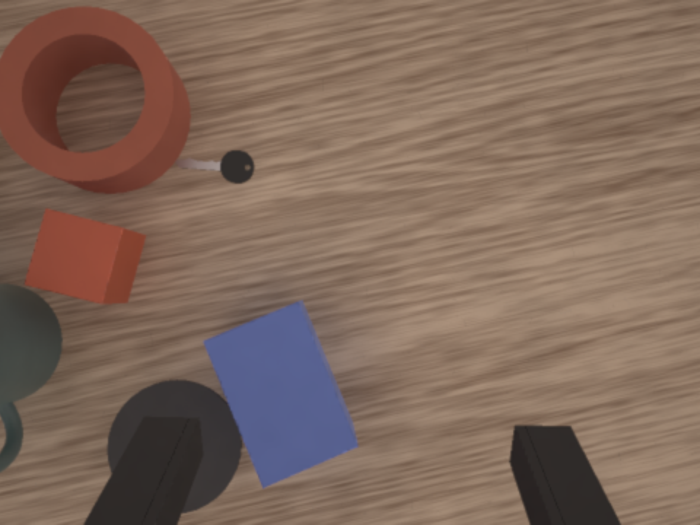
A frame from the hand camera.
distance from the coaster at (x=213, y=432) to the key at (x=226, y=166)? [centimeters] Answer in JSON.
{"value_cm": 18.6}
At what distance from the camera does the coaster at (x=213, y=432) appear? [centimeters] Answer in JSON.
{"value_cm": 40.8}
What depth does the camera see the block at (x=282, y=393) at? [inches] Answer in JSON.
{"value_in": 13.8}
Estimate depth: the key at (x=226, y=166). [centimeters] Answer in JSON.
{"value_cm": 41.9}
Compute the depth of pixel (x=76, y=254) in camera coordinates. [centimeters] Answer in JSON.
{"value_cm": 36.5}
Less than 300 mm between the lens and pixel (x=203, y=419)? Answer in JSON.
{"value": false}
